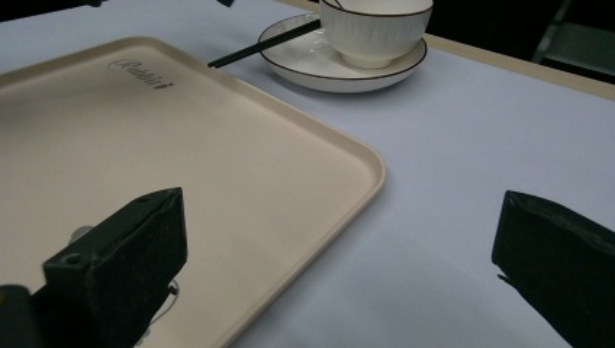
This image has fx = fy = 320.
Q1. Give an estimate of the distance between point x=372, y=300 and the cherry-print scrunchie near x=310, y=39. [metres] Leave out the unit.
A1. not found

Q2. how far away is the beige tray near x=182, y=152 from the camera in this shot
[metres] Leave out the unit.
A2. 0.257

